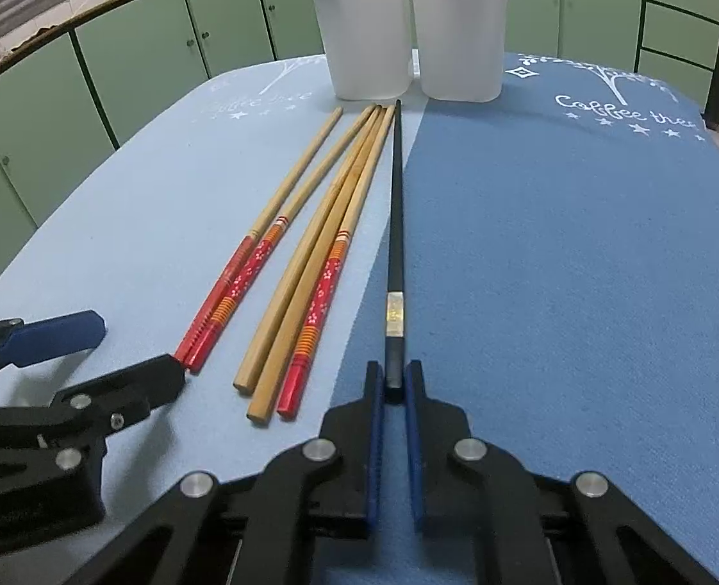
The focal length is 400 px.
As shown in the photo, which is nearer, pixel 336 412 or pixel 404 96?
pixel 336 412

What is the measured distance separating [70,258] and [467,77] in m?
0.321

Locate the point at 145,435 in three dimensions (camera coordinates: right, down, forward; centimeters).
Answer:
(-8.3, 5.5, 12.8)

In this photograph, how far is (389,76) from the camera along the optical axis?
279mm

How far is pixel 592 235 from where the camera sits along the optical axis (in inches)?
6.22

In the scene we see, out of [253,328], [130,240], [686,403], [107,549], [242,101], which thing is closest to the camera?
[107,549]

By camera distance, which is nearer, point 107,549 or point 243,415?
point 107,549

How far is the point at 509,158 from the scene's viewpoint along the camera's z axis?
0.684 feet

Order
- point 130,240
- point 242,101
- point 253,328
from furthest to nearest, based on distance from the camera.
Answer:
1. point 242,101
2. point 130,240
3. point 253,328

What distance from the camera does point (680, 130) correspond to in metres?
0.214

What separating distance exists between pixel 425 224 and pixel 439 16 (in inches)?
6.77

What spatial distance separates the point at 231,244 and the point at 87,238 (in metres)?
0.140

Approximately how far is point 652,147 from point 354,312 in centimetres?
23.3

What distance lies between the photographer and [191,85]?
1.351m

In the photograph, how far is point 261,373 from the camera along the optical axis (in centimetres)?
13.9

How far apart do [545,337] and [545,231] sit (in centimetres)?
5.9

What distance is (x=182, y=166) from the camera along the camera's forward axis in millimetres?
274

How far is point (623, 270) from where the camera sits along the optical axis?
0.464 ft

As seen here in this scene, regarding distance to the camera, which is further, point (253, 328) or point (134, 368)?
point (253, 328)

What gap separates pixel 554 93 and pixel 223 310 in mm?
299

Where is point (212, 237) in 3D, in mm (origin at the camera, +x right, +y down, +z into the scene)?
(-80, -29, 202)

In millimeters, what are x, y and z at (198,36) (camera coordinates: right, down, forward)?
(-688, -1028, 1263)

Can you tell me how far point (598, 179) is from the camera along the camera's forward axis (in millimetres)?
185
